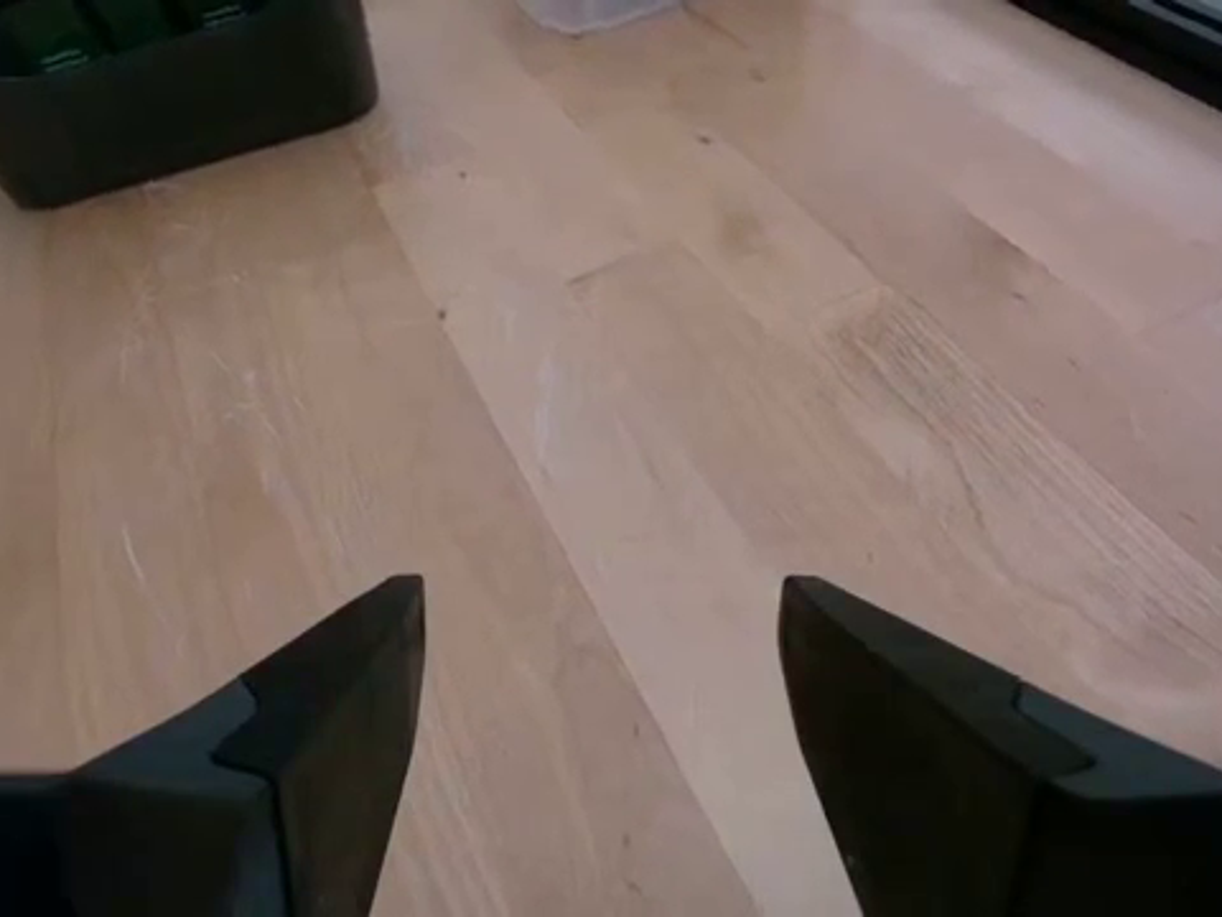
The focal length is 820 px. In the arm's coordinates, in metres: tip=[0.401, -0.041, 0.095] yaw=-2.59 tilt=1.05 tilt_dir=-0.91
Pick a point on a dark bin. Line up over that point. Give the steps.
Dark bin: pixel (245, 85)
Where the gripper would land: (651, 817)
Offset right in the picture: about -0.141 m
Offset up in the picture: about 0.295 m
Picture right, in the arm's axes = (cos(yaw), sin(yaw)) = (cos(-2.59), sin(-2.59)) = (-0.852, -0.524)
Picture up, in the arm's axes = (-sin(yaw), cos(yaw)) = (0.524, -0.852)
Move = offset right * picture right + offset up * picture up = -0.141 * (-0.852, -0.524) + 0.295 * (0.524, -0.852) = (0.275, -0.177) m
New position = tip + move = (0.401, -0.041) + (0.275, -0.177) = (0.676, -0.218) m
Distance to move = sqrt(0.275^2 + (-0.177)^2) = 0.327 m
Lined up before moving (within 0.02 m)? 0.327 >= 0.02, so no
